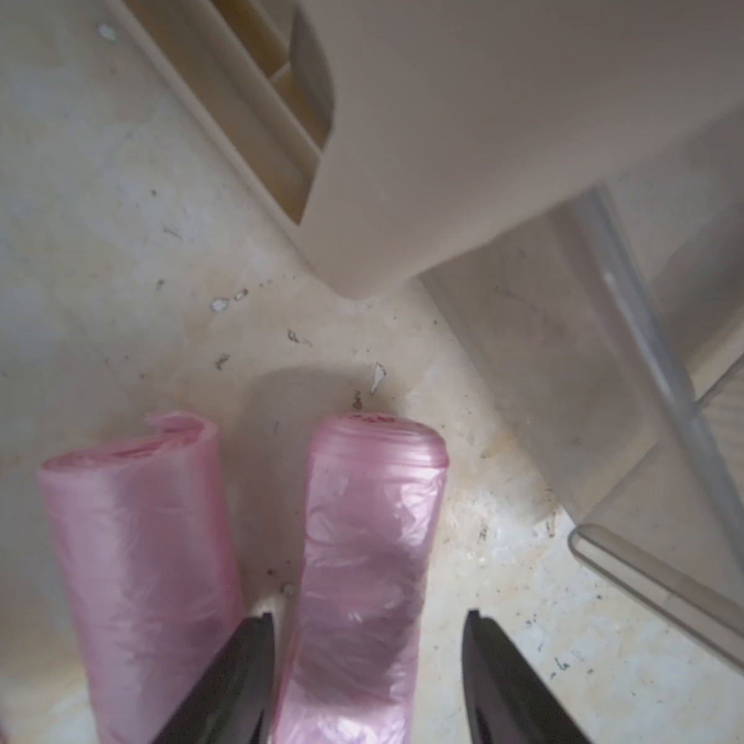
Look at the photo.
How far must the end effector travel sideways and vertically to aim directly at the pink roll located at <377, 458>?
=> right by 0.5 centimetres, up by 3.3 centimetres
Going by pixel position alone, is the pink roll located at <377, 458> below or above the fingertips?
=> above
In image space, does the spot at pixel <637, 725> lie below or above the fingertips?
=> below
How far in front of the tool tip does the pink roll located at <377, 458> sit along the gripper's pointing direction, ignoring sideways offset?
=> 1.6 centimetres
